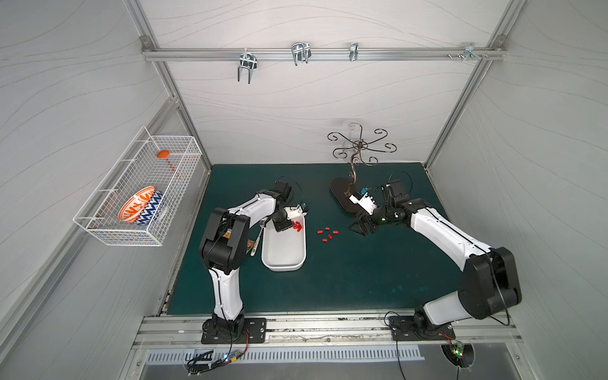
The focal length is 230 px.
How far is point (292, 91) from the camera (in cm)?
95.0
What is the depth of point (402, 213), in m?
0.635
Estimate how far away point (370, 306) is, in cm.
80.8
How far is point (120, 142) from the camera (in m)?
0.692
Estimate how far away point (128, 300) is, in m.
0.718
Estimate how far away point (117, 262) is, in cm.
67.9
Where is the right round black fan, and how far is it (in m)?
(462, 355), 0.728 m
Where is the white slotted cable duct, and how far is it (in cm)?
(402, 353), 72.1 cm
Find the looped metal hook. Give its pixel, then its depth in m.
(302, 51), 0.779 m
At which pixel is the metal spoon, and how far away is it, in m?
(252, 252), 0.916 m
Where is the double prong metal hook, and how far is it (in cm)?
(248, 60), 79.4 cm
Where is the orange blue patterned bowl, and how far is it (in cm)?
(141, 210), 58.2 cm
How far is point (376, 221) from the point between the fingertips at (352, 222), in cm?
11.6
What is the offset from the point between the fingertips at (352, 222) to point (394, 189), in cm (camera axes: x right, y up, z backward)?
9.9, 12.1, 15.8
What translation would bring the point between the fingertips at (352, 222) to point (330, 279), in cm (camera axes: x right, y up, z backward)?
-8.0, -21.9, -1.8
